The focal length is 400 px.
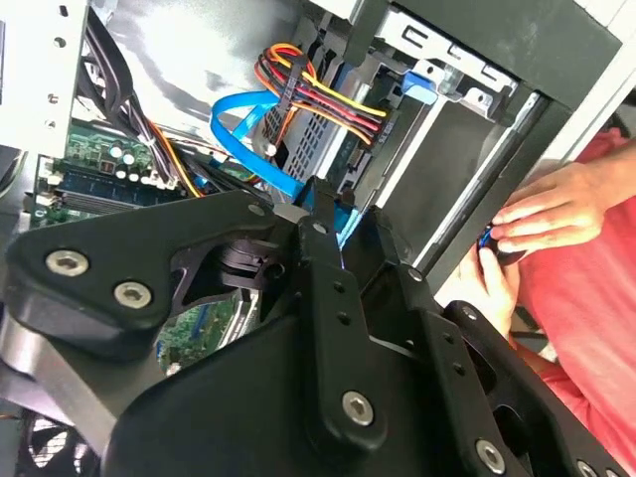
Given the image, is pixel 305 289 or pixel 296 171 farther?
pixel 296 171

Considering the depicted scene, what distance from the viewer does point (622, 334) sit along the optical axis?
0.571m

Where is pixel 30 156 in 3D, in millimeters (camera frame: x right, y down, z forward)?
(-212, -59, 289)

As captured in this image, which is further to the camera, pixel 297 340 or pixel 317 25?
pixel 317 25

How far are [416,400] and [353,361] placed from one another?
0.018 metres

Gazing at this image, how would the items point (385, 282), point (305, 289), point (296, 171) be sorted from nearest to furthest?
point (305, 289)
point (385, 282)
point (296, 171)

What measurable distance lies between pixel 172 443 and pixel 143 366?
0.063 ft

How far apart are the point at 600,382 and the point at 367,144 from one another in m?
0.627

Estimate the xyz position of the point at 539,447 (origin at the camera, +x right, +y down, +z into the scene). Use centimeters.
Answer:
(4.8, 4.5, 8.3)

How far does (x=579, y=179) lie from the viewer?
44.1 cm

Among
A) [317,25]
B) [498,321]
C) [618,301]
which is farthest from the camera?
[618,301]

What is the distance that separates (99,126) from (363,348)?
293mm

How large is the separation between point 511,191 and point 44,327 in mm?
227

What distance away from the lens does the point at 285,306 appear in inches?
3.83

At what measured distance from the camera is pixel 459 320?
115 mm

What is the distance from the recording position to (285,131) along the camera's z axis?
268 millimetres

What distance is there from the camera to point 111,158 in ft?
0.986

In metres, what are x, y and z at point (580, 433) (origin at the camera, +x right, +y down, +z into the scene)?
(0.058, 0.043, 0.085)

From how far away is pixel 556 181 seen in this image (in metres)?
0.445

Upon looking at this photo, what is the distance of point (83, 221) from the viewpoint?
7.6 centimetres

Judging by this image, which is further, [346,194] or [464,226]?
[464,226]

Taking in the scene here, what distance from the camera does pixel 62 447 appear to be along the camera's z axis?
0.318 metres

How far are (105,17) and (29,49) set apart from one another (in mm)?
103
